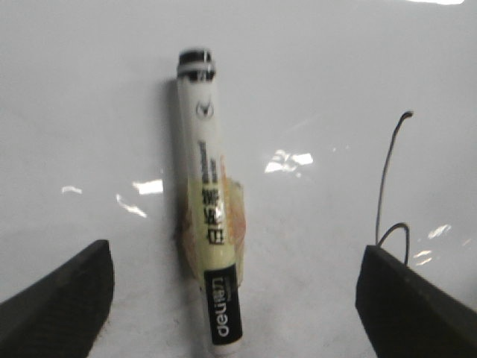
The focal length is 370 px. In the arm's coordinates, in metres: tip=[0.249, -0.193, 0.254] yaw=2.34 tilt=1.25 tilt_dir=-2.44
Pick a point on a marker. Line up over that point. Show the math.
Marker: at (209, 224)
Spot straight below the gripper: (215, 320)
Error right in the picture: about -0.009 m
Error up in the picture: about 0.022 m
Picture right, in the arm's axes = (cos(yaw), sin(yaw)) = (cos(2.34), sin(2.34)) = (-0.696, 0.718)
Picture up, in the arm's axes = (-sin(yaw), cos(yaw)) = (-0.718, -0.696)
Move = error right * picture right + error up * picture up = -0.009 * (-0.696, 0.718) + 0.022 * (-0.718, -0.696) = (-0.010, -0.022) m
Target = tip + move = (0.249, -0.193) + (-0.010, -0.022) = (0.239, -0.215) m
Distance to move = sqrt((-0.010)^2 + (-0.022)^2) = 0.024 m
Already lined up (within 0.02 m)? 0.024 >= 0.02, so no
